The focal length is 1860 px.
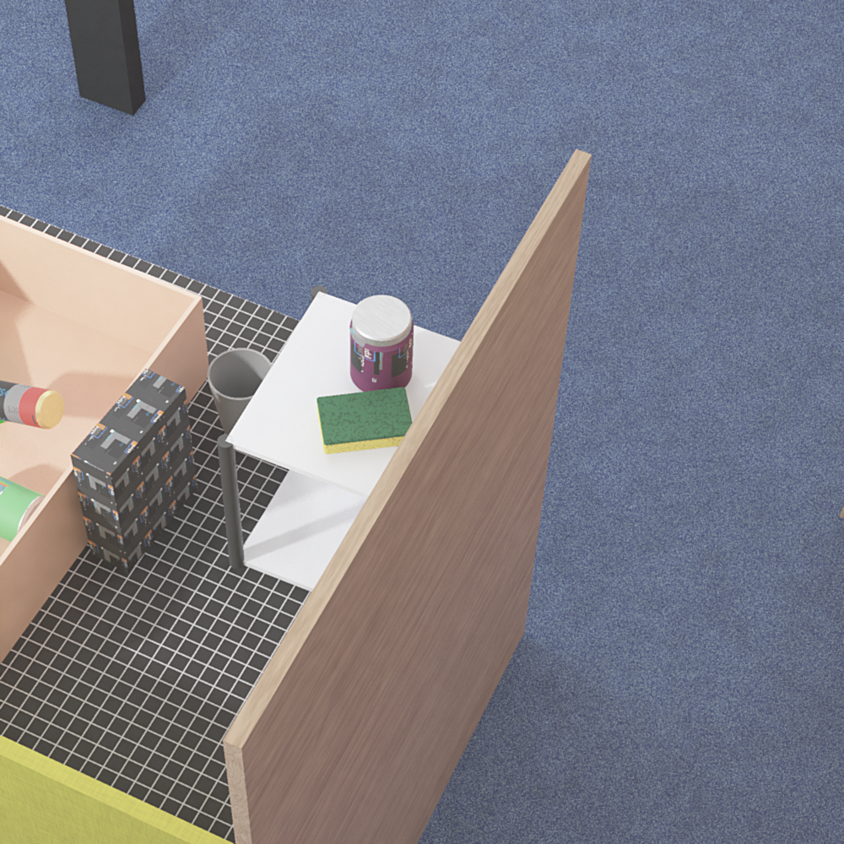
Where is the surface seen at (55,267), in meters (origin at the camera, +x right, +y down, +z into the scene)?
(-0.519, -0.219, 2.640)

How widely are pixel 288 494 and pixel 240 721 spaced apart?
792 millimetres

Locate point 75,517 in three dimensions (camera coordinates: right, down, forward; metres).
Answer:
(-0.451, 0.125, 2.428)

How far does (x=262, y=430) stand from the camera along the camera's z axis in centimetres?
227.9

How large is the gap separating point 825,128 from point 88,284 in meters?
1.864

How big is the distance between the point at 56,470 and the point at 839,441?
151.6cm

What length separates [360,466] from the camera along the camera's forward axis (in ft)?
7.382

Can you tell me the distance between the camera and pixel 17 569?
91.45 inches

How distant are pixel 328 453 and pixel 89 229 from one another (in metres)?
1.563

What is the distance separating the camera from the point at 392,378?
228.3 centimetres

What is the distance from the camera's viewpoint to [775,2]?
412.6cm

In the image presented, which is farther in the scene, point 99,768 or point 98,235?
point 98,235

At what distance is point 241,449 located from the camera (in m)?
2.266

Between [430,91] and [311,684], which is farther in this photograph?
[430,91]

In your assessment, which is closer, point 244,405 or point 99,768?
point 99,768

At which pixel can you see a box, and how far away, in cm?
[135, 470], 234.9 cm

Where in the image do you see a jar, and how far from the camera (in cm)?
[381, 343], 223.0 cm

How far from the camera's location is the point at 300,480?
2558 mm

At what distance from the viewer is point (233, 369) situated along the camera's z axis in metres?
2.584
